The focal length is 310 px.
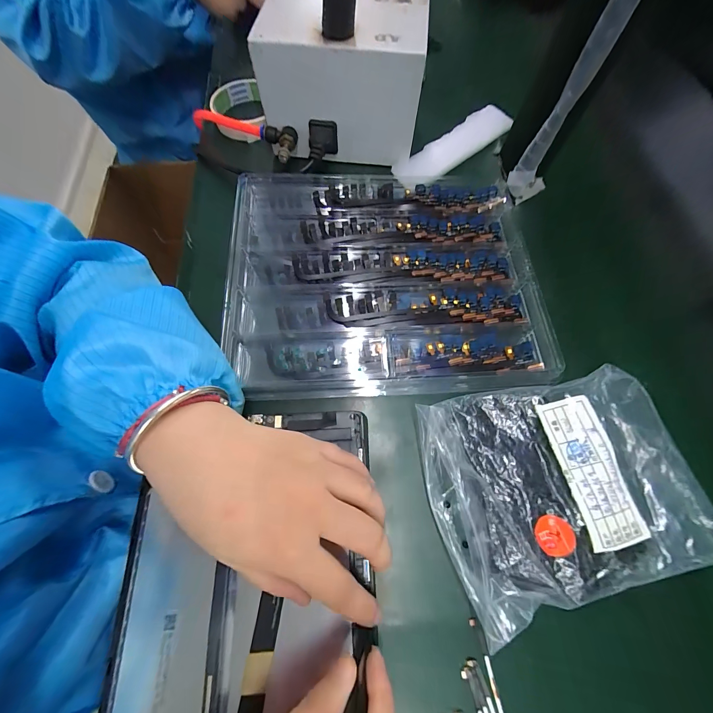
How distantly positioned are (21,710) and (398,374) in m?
0.374

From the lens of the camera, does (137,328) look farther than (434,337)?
No

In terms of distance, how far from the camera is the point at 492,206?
1.015ft

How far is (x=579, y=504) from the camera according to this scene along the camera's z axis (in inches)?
8.11

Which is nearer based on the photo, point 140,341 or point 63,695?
point 140,341

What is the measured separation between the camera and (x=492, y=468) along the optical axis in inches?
8.78

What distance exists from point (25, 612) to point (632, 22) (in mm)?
551

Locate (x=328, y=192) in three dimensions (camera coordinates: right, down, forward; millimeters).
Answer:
(-28, -164, 309)

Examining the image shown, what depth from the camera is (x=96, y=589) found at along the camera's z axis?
0.835 ft

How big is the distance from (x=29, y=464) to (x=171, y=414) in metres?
0.135

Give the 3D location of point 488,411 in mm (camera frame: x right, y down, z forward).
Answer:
(102, 42, 239)

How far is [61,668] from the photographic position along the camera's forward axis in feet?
0.792

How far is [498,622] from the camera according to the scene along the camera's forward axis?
183mm

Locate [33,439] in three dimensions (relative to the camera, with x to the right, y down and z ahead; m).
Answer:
(-0.221, 0.057, 0.212)

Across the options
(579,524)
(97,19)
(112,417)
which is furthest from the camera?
(97,19)

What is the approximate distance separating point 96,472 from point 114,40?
1.785ft

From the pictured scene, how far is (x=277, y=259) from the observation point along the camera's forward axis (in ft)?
0.936

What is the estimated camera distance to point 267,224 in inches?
11.99

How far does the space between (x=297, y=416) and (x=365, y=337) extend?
0.277 ft

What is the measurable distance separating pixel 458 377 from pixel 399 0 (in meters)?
0.368

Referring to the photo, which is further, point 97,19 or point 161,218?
point 161,218

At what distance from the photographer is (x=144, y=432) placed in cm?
15.7

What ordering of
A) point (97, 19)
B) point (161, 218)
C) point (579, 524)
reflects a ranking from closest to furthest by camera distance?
point (579, 524)
point (97, 19)
point (161, 218)
